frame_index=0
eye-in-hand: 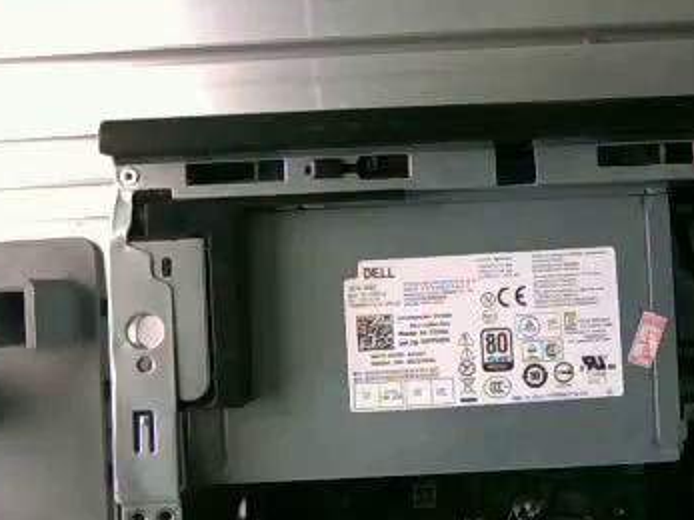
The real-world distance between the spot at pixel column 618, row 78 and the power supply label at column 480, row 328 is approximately 20.4 centimetres.
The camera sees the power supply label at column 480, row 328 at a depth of 22.1 centimetres.
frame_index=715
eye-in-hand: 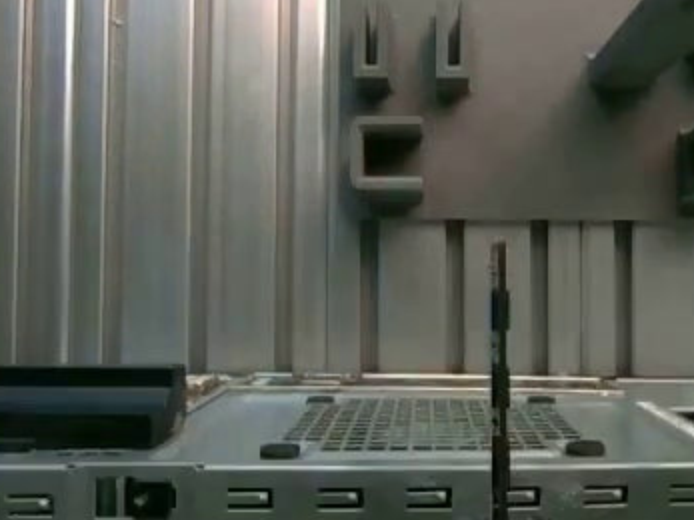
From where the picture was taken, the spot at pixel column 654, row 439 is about 22.2 centimetres away.
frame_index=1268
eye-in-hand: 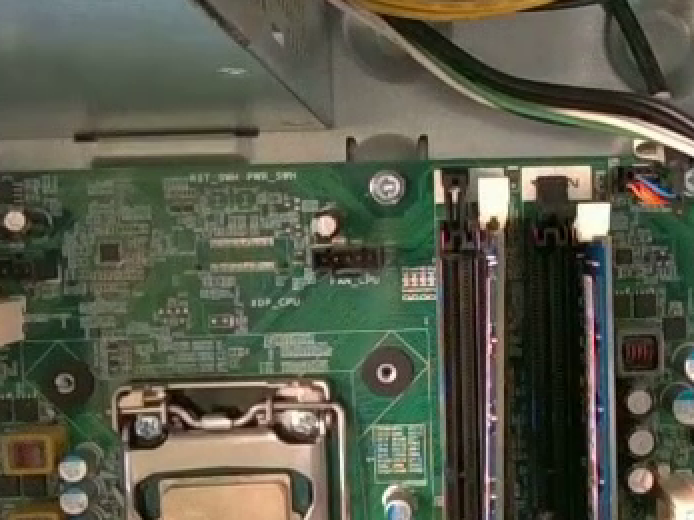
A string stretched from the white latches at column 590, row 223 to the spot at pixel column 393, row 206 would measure 4.7 centimetres.
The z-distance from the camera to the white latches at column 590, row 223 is 16.3 centimetres.
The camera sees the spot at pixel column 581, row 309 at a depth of 16.7 centimetres.
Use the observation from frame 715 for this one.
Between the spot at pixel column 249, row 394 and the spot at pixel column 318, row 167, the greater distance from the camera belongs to the spot at pixel column 318, row 167.
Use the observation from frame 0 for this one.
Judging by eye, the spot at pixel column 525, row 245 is 22.0 centimetres from the camera.
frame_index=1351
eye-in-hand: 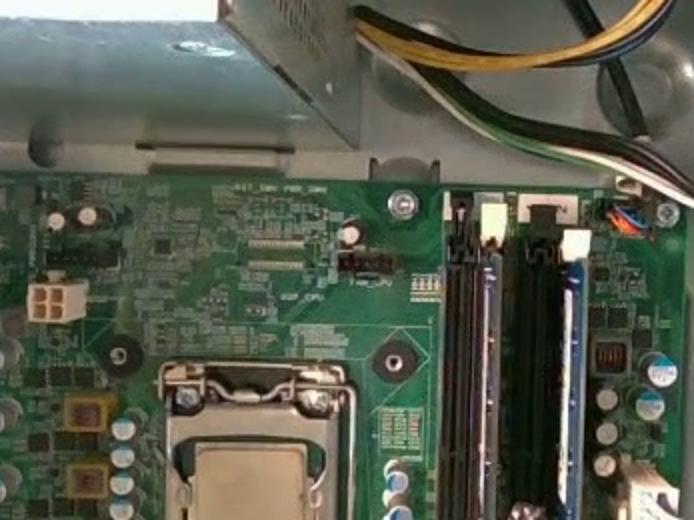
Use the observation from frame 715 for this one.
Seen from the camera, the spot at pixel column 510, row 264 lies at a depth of 36.4 centimetres.
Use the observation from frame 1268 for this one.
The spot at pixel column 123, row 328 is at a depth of 19.4 centimetres.
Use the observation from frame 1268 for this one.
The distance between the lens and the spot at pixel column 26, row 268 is 18.7 centimetres.
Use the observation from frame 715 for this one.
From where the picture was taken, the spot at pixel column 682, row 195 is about 34.7 centimetres away.
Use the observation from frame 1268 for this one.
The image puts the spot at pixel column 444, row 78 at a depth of 17.7 centimetres.
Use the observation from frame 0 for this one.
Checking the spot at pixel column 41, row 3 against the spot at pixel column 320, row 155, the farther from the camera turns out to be the spot at pixel column 41, row 3.
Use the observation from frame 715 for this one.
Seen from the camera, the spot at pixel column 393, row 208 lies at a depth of 36.1 centimetres.
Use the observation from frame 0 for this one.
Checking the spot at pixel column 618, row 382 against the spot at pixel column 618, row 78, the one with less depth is the spot at pixel column 618, row 382.
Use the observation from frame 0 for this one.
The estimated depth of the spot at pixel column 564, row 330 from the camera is 21.9 centimetres.
